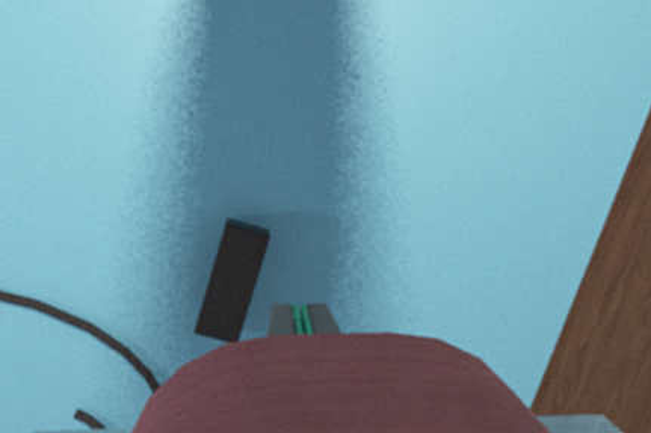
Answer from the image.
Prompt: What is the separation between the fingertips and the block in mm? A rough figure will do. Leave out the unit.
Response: 220

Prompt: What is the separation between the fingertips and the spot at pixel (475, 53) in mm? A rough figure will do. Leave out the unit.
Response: 303

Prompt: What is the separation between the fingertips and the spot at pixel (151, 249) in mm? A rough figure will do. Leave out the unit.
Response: 259

